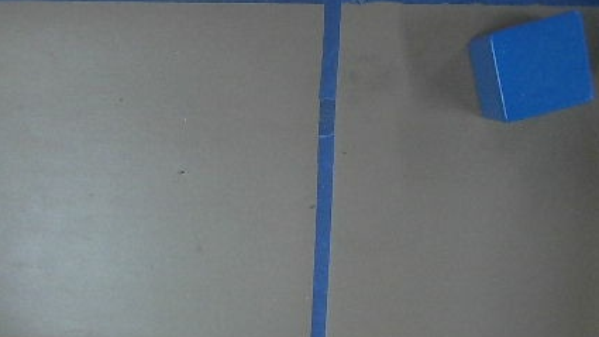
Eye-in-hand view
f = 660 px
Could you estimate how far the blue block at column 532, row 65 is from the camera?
35.3 cm
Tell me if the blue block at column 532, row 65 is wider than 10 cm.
no
